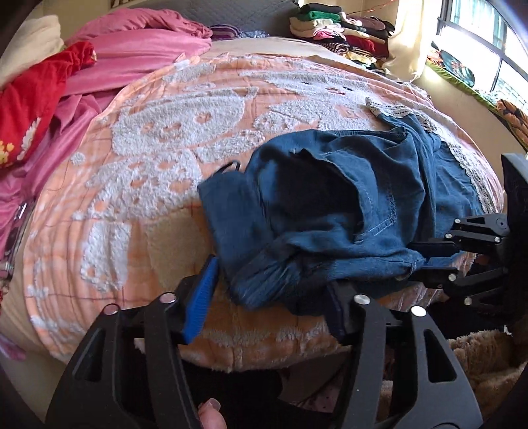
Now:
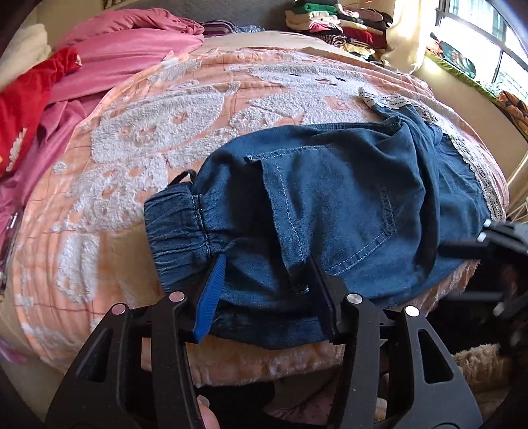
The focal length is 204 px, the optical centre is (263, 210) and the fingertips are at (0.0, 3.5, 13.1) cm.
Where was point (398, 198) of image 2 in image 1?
[401, 198]
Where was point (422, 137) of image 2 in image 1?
[422, 144]
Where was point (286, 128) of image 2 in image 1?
[312, 132]
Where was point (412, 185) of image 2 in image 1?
[414, 187]
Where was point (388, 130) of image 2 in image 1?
[395, 138]
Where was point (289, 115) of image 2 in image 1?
[306, 121]
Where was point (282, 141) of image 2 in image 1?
[311, 143]
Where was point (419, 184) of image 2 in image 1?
[420, 186]
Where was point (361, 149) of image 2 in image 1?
[372, 154]
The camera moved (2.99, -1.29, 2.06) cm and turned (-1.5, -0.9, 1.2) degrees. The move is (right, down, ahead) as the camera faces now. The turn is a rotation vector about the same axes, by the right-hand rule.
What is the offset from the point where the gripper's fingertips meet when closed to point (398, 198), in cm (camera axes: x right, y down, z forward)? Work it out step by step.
Match in image 1: (401, 198)
Lens distortion: too large to triangulate
Depth: about 15.7 cm
Right of the camera: about 12.3 cm
Down from the camera: about -1.1 cm
Offset = (right, down, depth) - fingertips = (12.3, -1.1, 15.7) - (0.0, 3.5, 13.1) = (12.3, -4.6, 2.6) cm
Between the fingers? no
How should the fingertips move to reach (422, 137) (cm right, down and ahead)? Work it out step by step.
Match in image 1: (422, 144)
Lens distortion: too large to triangulate
Depth: about 19.9 cm
Right of the camera: about 21.5 cm
Down from the camera: about -9.9 cm
Offset = (right, down, depth) - fingertips = (21.5, -9.9, 19.9) - (0.0, 3.5, 13.1) = (21.5, -13.4, 6.8) cm
Between the fingers? no
